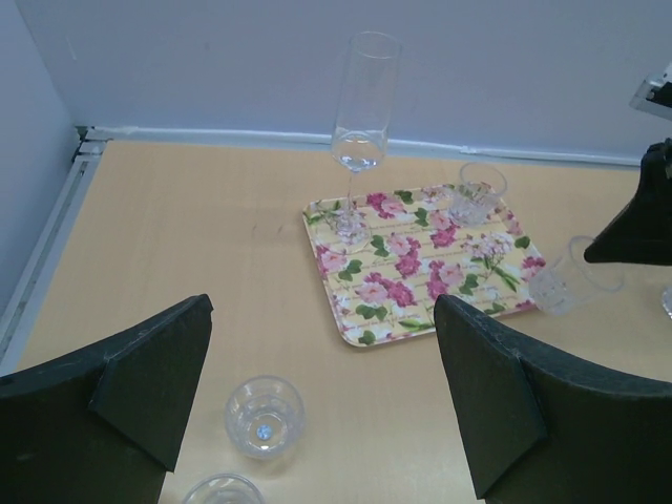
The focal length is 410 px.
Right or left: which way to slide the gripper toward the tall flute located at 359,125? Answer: right
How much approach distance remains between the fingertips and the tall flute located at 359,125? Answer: about 26.7 cm
